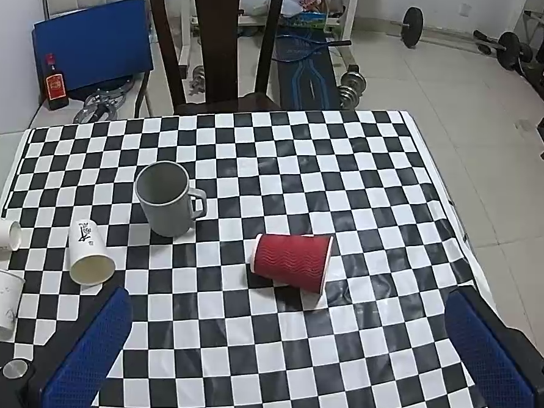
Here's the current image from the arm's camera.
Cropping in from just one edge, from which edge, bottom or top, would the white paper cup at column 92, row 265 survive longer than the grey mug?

Top.

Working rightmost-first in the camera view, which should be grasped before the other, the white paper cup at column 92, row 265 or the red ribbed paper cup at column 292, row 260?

The red ribbed paper cup.

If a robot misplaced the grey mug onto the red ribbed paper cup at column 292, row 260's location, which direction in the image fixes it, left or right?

Left.

